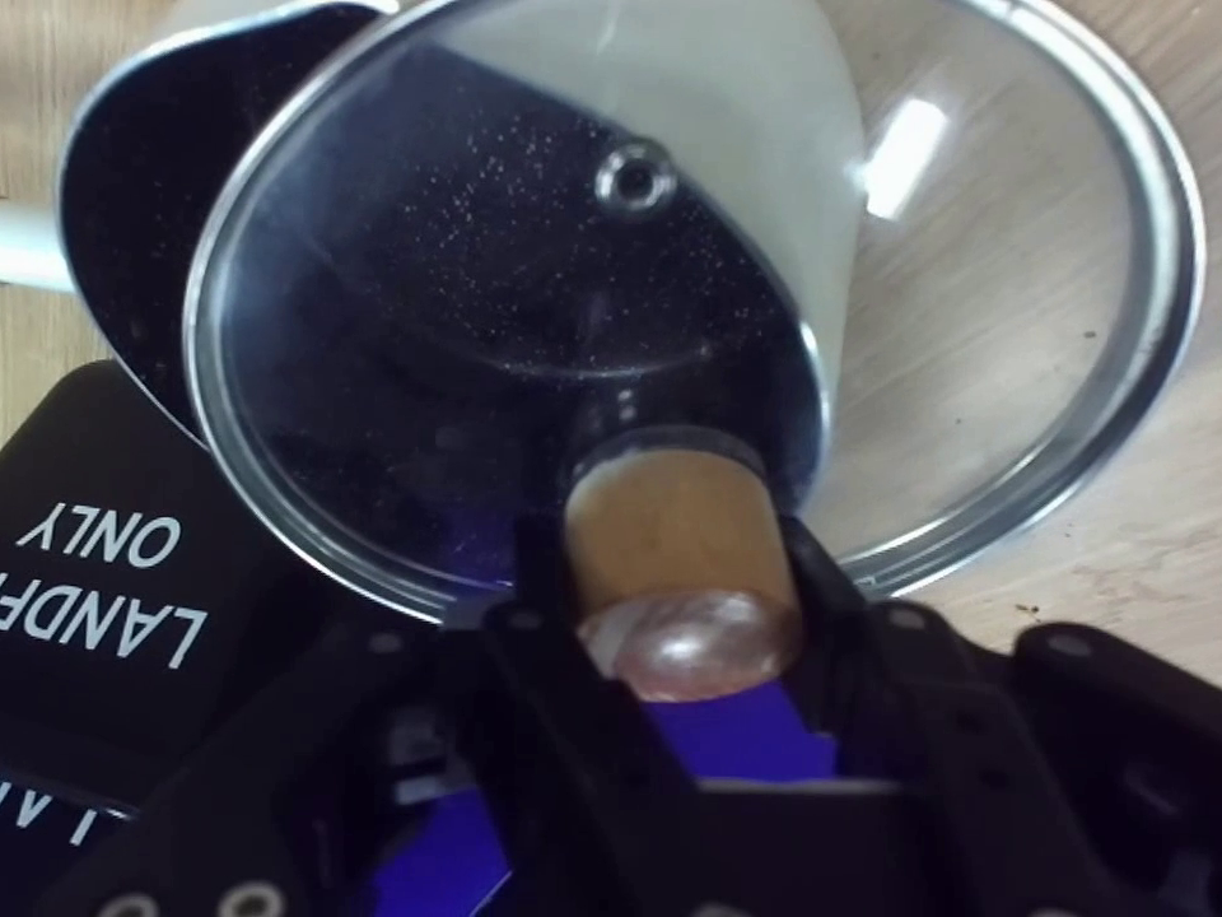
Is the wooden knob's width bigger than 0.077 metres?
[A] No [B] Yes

A

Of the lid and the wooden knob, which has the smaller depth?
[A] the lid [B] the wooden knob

B

